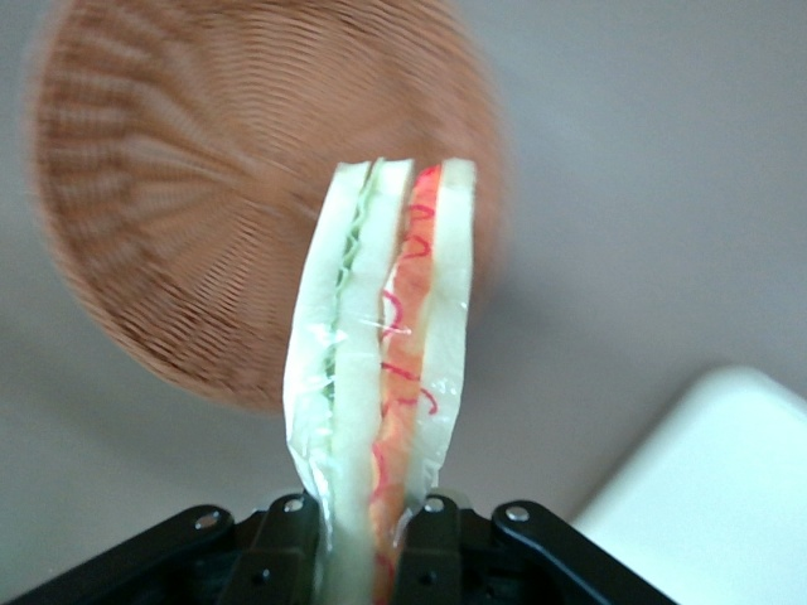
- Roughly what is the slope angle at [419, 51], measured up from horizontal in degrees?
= 45
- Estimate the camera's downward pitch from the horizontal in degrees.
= 74
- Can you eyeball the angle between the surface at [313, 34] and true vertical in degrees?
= 89
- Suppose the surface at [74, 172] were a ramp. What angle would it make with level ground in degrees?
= 51
